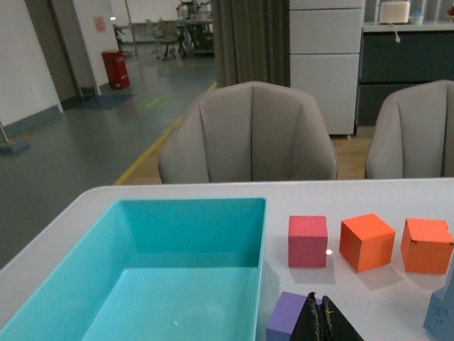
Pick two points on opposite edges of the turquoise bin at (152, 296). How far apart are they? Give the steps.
True size ≈ 26.4 cm
Edges: (15, 313), (256, 313)
Size in pixels = 256 - 15 = 241 px
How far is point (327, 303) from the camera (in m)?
0.093
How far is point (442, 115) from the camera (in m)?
0.990
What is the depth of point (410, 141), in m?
0.981
